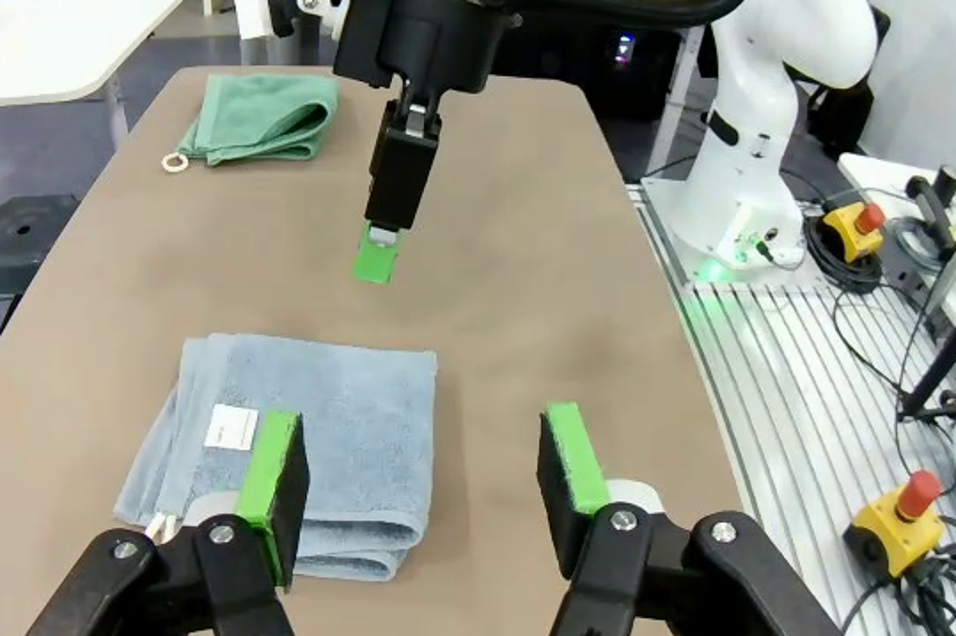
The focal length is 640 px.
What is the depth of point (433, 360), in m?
0.49
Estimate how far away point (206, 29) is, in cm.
345.1
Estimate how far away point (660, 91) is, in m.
2.70
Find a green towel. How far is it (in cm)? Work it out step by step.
Position in the image: (256, 117)
Edge pixels: (195, 120), (330, 120)
Span in pixels = 330 - 195 = 135 px
Physical span ~ 16.3 cm
Distance from the camera = focal length * physical span / span in pixels = 640 * 16.3 / 135 = 77.3 cm
